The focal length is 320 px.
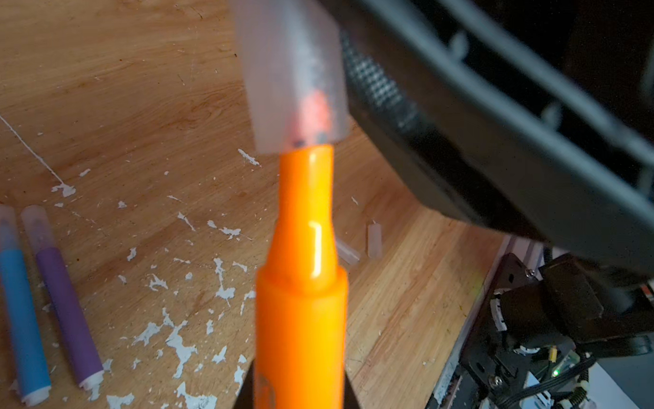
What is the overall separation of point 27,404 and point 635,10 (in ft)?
0.992

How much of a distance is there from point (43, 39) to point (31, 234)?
0.213m

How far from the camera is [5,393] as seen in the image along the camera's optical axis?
0.602 ft

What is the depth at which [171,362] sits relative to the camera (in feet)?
0.777

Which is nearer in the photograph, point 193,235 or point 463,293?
point 193,235

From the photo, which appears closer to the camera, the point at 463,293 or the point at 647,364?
the point at 463,293

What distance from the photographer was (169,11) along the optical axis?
0.402 meters

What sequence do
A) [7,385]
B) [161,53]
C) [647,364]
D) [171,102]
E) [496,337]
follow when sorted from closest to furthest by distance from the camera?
[7,385] → [171,102] → [161,53] → [496,337] → [647,364]

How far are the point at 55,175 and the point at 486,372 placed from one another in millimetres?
462

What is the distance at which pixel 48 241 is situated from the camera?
0.718 ft

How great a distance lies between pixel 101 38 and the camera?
1.089 ft

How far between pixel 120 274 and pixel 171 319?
53mm

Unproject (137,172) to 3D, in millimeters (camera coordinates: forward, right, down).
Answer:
(286, -181, -29)

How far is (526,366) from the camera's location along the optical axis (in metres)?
0.407

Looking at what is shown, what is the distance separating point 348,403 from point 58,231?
26.8 centimetres

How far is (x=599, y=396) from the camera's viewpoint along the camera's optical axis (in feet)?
1.475

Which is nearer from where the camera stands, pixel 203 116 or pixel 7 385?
pixel 7 385

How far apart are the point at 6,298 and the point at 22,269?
0.019 metres

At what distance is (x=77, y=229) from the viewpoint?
242 mm

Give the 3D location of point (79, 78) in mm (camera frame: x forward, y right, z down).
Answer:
(298, -255, -121)

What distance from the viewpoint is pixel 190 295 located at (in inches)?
10.38

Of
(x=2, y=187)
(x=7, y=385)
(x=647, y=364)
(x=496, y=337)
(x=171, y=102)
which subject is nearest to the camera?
(x=7, y=385)

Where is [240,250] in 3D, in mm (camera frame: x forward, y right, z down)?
(303, -84, 40)
